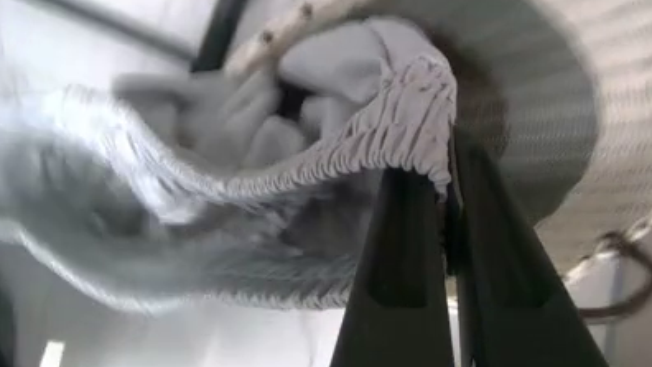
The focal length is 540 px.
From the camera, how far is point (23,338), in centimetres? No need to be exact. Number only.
71
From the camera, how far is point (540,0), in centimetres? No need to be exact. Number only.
57
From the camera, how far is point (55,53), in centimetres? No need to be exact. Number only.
72
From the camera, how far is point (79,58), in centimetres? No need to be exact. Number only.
73
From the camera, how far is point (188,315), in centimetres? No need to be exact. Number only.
77
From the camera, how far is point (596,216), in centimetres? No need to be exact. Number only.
52
